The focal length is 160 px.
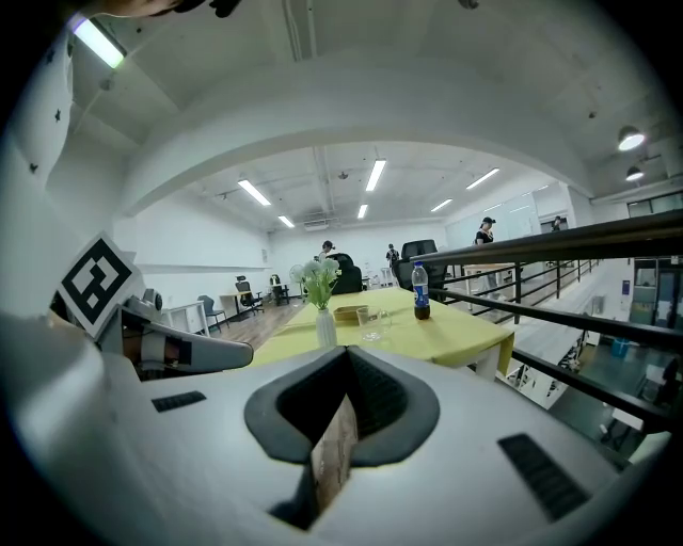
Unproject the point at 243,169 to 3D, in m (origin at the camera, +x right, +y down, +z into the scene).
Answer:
(-2.187, -2.151, 2.795)

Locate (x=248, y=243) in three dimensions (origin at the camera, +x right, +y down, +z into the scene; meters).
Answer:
(-3.476, -0.898, 5.196)

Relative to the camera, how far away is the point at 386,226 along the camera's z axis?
5.60 meters

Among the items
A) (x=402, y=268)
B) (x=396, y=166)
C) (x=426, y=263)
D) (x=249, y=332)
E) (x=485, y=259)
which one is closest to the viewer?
(x=485, y=259)

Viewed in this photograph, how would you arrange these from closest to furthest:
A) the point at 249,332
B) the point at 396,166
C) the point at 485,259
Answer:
the point at 485,259
the point at 249,332
the point at 396,166

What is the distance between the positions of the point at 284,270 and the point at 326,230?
2137mm

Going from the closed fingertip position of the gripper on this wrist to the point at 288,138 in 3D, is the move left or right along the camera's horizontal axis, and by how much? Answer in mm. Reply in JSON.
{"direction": "left", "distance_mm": 480}

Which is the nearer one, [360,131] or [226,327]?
[360,131]

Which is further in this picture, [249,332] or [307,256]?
[307,256]

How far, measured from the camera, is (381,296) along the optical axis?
3.801ft

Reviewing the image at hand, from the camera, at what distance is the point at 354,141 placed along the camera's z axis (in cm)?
127.4

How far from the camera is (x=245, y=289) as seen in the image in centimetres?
423.1

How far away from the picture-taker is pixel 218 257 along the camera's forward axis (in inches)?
145.20

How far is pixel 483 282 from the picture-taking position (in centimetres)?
239.1

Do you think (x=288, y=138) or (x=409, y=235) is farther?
(x=409, y=235)

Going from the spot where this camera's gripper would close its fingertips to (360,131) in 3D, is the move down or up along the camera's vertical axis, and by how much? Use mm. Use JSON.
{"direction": "up", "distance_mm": 1262}

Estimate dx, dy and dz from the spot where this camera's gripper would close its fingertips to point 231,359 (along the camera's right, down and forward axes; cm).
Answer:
(-10.5, 3.6, 1.8)

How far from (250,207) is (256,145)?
4.23 m

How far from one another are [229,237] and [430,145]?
5855mm

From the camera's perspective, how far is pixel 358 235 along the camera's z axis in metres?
5.64

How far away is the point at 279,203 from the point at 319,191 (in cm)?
145.4

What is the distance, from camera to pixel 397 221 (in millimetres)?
5603

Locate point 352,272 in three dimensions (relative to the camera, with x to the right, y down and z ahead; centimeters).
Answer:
(7.2, 3.7, 158.4)

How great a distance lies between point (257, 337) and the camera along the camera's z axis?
2.60m

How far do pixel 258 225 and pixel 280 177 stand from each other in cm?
276.1

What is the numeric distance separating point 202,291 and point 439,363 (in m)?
4.55

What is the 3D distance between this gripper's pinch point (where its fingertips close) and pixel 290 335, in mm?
589
